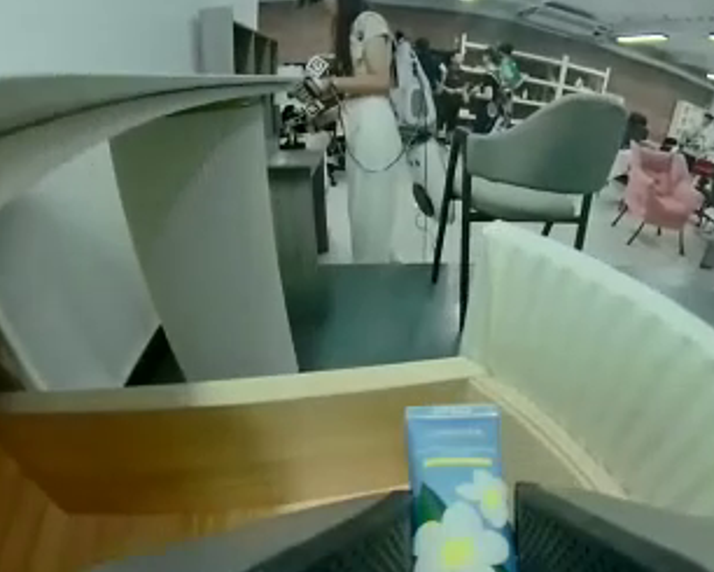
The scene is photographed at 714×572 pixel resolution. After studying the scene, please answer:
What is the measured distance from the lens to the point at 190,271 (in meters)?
0.679

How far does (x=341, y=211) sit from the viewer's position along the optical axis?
290.6cm

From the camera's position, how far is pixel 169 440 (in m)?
0.164

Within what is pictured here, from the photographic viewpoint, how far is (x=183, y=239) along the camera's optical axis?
64.7 cm

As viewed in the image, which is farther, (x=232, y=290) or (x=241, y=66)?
(x=241, y=66)

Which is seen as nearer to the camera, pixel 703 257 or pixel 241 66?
pixel 241 66

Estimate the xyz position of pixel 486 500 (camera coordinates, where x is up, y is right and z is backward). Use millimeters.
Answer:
(-62, 34, -85)

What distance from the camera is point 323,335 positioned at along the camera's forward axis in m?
1.202

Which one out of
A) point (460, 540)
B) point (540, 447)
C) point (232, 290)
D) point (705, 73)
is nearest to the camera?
point (460, 540)

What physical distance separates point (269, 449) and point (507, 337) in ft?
0.429

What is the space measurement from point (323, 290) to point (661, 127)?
6944mm

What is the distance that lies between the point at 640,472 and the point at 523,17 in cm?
676.7

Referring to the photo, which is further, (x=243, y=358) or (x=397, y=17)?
(x=397, y=17)

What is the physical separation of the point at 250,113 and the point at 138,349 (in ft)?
2.463

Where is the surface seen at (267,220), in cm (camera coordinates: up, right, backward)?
(13.8, -19.1, -76.7)

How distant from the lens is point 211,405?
0.518ft

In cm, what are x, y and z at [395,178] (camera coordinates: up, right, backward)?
(49.6, 16.3, -160.5)

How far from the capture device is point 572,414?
0.123m

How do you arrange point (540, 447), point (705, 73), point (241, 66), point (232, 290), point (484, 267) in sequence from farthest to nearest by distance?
1. point (705, 73)
2. point (241, 66)
3. point (232, 290)
4. point (484, 267)
5. point (540, 447)

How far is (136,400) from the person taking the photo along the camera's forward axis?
6.24 inches

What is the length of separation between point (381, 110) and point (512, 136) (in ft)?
2.475

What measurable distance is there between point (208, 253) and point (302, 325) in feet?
2.046

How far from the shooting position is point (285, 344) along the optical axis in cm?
91.1
